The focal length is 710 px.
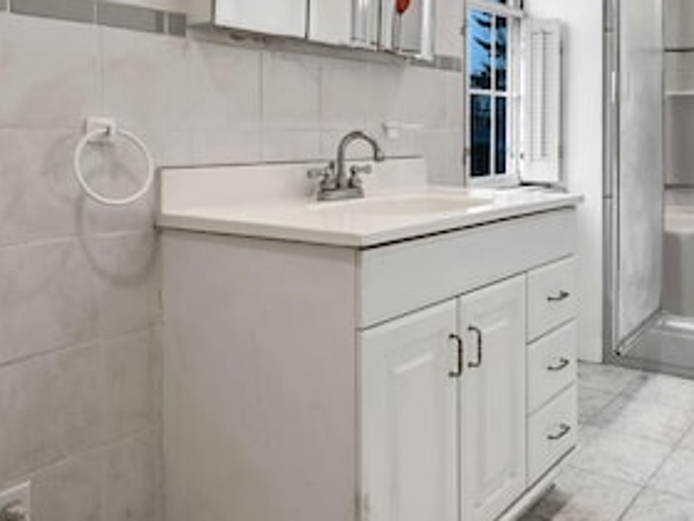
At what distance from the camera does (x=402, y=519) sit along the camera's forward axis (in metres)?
1.48

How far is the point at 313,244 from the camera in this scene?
4.39 ft

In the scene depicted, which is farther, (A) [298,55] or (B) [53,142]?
(A) [298,55]

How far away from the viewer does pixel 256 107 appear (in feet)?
5.75

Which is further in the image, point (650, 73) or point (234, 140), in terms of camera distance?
point (650, 73)

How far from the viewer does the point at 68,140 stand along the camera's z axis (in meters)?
1.42

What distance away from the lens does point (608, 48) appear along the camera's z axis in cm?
280

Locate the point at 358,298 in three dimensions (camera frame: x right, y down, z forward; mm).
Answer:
(26, 60, 1301)

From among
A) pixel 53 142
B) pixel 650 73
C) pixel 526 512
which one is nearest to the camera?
pixel 53 142

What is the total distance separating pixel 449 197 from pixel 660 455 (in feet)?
3.59

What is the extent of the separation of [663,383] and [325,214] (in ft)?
6.43

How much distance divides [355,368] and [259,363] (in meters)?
0.23

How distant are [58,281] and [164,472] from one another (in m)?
0.50

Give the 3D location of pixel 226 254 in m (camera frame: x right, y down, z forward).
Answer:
(-0.23, -0.02, 1.49)

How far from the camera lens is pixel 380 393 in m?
1.38

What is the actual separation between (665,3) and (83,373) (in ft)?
10.2

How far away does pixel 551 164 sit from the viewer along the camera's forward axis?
3.00 m

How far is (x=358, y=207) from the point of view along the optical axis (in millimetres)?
1870

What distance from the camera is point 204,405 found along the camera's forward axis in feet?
5.22

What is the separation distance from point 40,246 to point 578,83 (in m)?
2.30

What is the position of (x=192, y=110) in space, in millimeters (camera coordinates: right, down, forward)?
(-339, -342, 1615)

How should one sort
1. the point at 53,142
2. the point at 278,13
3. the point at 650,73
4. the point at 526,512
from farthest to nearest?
the point at 650,73
the point at 526,512
the point at 278,13
the point at 53,142

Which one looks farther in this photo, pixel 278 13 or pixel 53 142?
pixel 278 13
